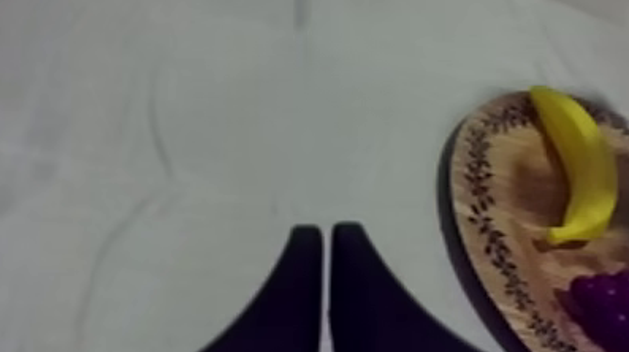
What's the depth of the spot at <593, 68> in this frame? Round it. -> 60 cm
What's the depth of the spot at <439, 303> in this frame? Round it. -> 34 cm
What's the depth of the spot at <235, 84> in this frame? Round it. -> 42 cm
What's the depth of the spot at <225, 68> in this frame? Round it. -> 43 cm
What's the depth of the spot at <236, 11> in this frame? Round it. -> 48 cm
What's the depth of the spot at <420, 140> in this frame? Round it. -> 43 cm
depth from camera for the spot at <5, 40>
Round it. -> 39 cm
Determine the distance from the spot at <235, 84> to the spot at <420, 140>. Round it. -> 14 cm
